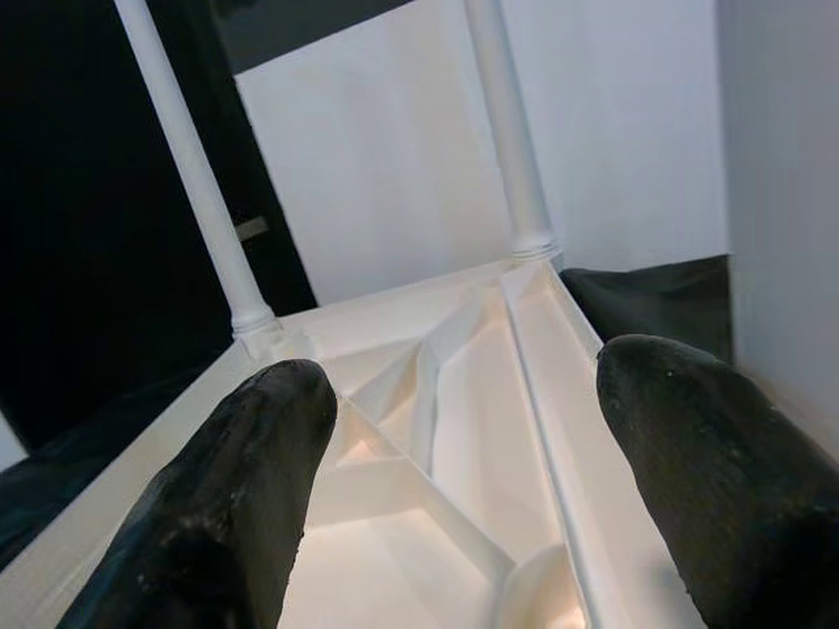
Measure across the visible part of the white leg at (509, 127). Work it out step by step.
True size ≈ 3.4 cm
Endpoints: (493, 131), (528, 124)
Apparent size = √((528 − 493)² + (131 − 124)²) = 36 px
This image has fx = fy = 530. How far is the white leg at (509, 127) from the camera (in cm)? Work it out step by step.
Depth = focal length × true size / apparent size = 530 × 3.4 / 36 = 50.1 cm
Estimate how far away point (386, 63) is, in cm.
57.7
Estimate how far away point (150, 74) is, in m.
0.499
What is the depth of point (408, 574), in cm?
22.7
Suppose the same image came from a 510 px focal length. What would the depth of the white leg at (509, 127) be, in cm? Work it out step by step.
Depth = focal length × true size / apparent size = 510 × 3.4 / 36 = 48.2 cm
